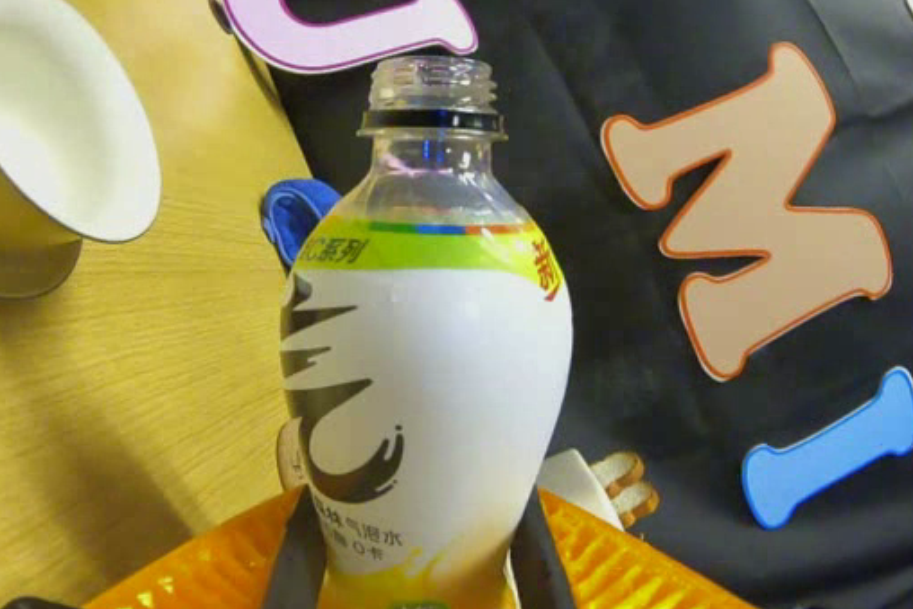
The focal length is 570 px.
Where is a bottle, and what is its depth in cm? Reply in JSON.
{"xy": [426, 317], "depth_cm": 9.7}
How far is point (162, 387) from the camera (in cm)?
25.2
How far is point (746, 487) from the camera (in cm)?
59.7
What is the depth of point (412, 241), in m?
0.10
